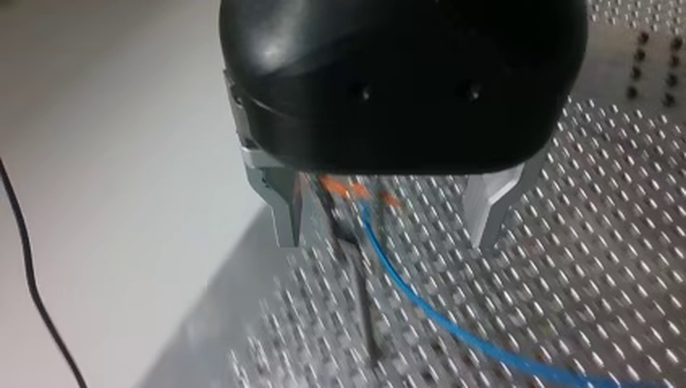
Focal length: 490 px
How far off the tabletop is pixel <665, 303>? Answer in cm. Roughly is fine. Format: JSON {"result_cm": 0}
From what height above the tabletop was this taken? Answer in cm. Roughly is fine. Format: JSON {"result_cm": 32}
